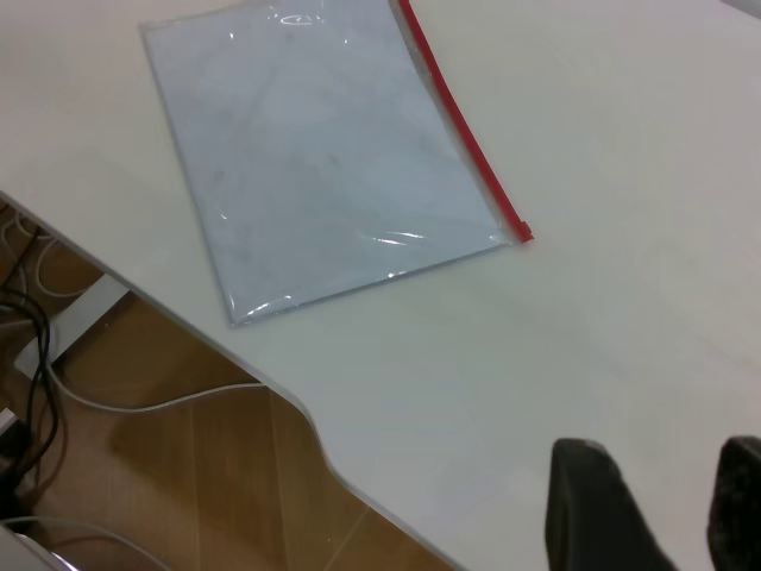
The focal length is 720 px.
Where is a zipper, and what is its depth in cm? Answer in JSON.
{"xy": [464, 132], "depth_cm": 61.0}
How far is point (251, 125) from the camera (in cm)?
60.6
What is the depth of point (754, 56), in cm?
67.2
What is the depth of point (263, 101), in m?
0.62
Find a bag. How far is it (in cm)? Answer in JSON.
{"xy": [322, 156], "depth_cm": 59.3}
